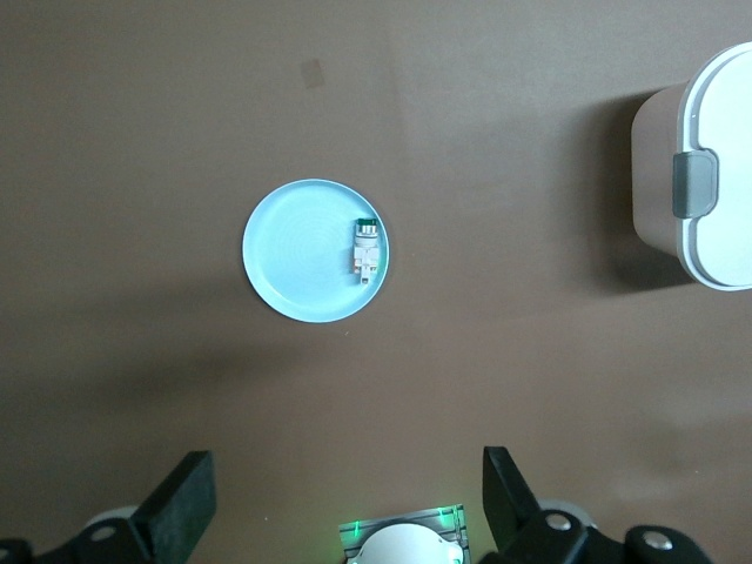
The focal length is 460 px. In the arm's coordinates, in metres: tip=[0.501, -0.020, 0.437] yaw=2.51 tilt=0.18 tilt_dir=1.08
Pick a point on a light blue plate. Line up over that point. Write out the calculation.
Light blue plate: pixel (299, 235)
Spot straight below the gripper: (362, 249)
Offset right in the image ≈ -0.081 m
Offset up in the image ≈ 0.014 m
Image right, in the arm's axes = (cos(yaw), sin(yaw)) = (cos(2.51), sin(2.51)) = (-0.807, 0.590)
Image up, in the arm's axes = (-sin(yaw), cos(yaw)) = (-0.590, -0.807)
Move = offset right × image right + offset up × image up = -0.081 × (-0.807, 0.590) + 0.014 × (-0.590, -0.807) = (0.057, -0.059) m
Goal = tip + move = (0.501, -0.020) + (0.057, -0.059) = (0.558, -0.079) m
Length of the move = √(0.057² + (-0.059)²) = 0.082 m
Lined up before moving (within 0.02 m)? 0.082 ≥ 0.02, so no
